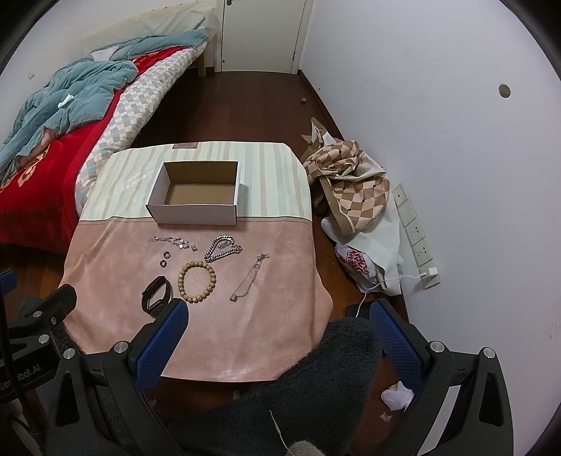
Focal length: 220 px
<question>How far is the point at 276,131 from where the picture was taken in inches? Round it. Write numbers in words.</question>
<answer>Fifty-one inches</answer>
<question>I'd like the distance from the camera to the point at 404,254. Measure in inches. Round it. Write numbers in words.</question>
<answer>Thirty-one inches</answer>
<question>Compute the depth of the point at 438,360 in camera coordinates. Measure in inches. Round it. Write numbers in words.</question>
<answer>Two inches</answer>
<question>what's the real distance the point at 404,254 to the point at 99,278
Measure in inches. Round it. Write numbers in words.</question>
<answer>Thirty-nine inches</answer>
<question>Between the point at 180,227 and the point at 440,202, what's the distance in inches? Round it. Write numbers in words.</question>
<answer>Thirty-one inches</answer>
